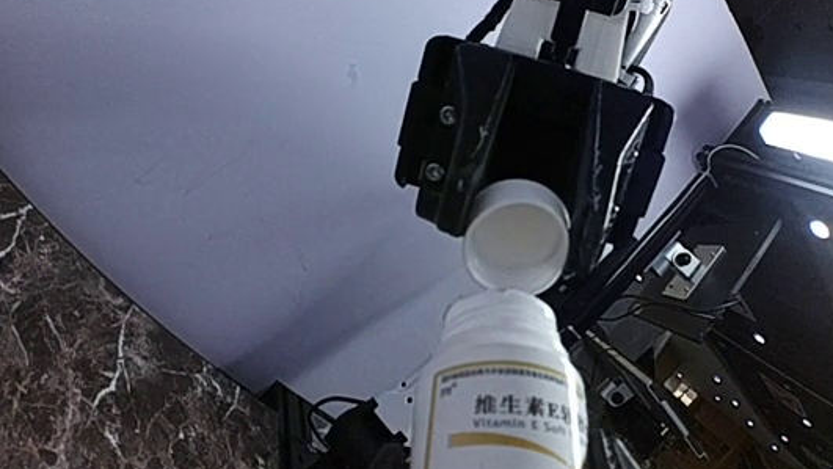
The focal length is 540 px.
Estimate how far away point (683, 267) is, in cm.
86.3
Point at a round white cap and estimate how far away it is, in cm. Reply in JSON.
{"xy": [518, 231], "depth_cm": 13.0}
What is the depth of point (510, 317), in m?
0.10
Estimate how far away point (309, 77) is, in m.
0.64
